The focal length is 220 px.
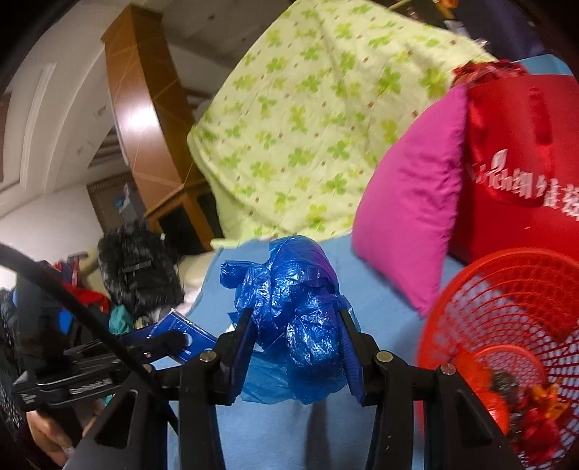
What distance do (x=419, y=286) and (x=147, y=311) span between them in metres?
0.899

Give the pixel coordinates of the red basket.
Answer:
(507,325)

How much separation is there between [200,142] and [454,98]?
4.027ft

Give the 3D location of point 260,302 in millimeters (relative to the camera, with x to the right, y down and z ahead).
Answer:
(-16, 24, 109)

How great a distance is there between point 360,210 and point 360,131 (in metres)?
0.504

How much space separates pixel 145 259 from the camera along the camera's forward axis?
0.899 meters

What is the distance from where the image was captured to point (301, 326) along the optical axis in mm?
102

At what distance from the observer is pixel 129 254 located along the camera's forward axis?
2.895 feet

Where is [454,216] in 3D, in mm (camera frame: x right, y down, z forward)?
(259, -62, 285)

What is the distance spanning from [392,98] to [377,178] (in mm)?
357

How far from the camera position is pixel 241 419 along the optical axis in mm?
261

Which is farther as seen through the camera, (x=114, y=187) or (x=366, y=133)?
(x=114, y=187)

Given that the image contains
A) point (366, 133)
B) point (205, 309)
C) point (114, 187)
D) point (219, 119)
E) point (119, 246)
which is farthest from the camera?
point (114, 187)

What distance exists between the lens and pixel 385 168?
43.0 cm

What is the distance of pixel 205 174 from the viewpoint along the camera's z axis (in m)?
1.144

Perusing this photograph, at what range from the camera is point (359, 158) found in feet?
2.923

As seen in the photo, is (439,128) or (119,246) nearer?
(439,128)

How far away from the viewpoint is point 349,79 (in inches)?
24.65
